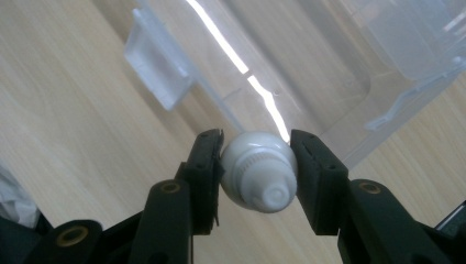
What would you say the width of the small white bottle is? ~2.5 centimeters
